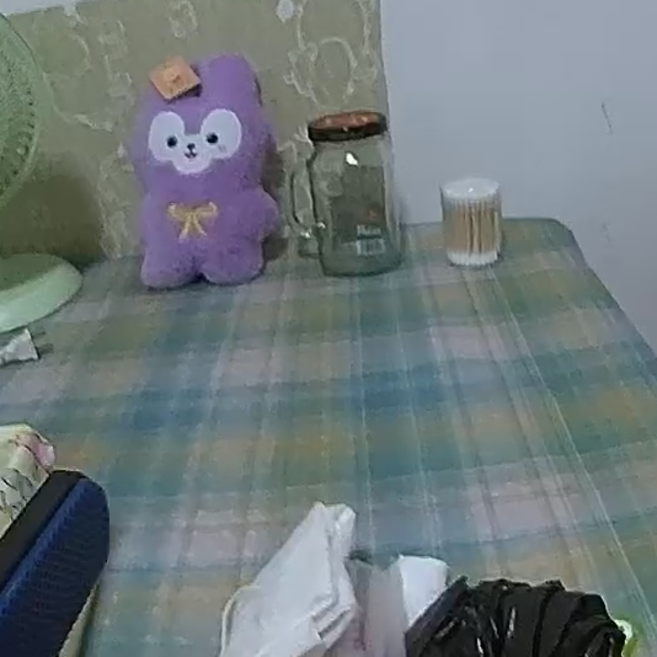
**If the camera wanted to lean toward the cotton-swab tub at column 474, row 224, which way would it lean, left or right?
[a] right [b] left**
[a] right

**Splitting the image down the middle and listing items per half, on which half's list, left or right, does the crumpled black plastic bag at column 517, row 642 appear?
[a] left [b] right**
[b] right

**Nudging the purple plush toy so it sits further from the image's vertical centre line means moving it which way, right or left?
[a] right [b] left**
[b] left

